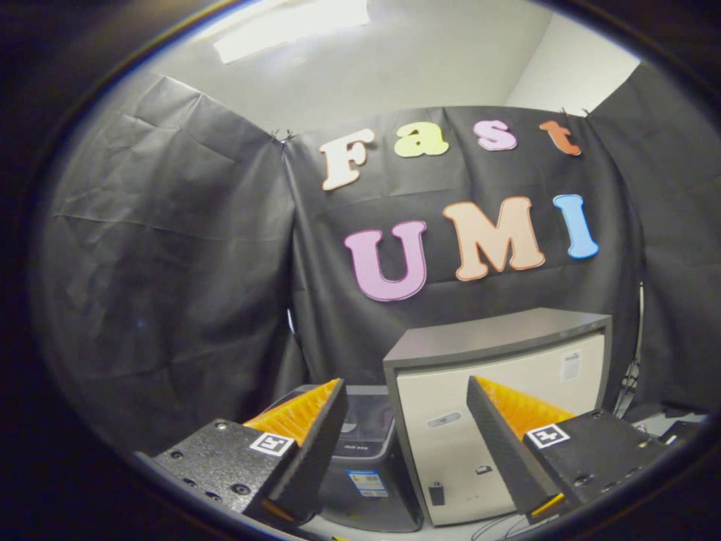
### Between the point at (485, 304) and the pale cabinet at pixel (463, 449), how far is it? A rough figure will do. Answer in a sentence.
The distance separating the pale cabinet at pixel (463, 449) and the point at (485, 304) is roughly 51 centimetres.

### Work out which of the point at (354, 438) and the low dark machine at pixel (369, 458) is closer to the camera. Answer in a sentence.
Out of the point at (354, 438) and the low dark machine at pixel (369, 458), closest to the camera is the low dark machine at pixel (369, 458).

### How far off is the pale cabinet at pixel (463, 449) from whoever took this picture? A rough figure will do. Answer in a sentence.
The distance between the lens and the pale cabinet at pixel (463, 449) is 25 centimetres.

### Range to the point at (546, 254)? A rough figure will do. Answer in a sentence.
From where the picture was taken, the point at (546, 254) is about 63 centimetres away.

